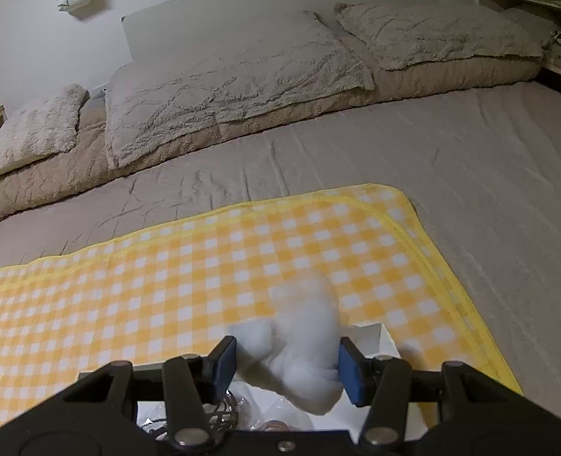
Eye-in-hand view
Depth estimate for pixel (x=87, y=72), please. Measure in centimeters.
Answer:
87.4cm
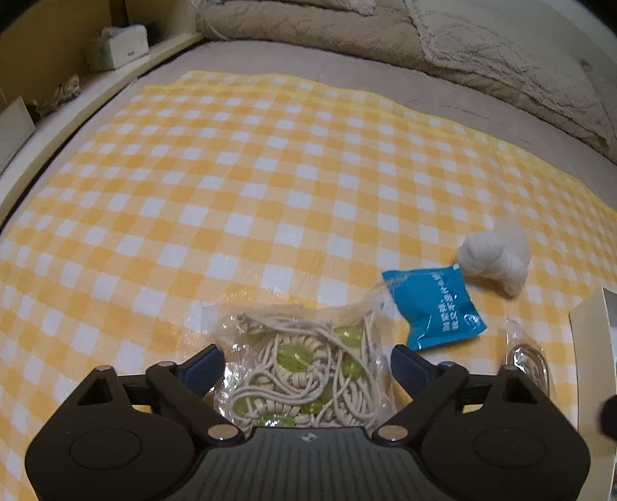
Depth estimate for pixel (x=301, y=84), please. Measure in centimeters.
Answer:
33.6cm
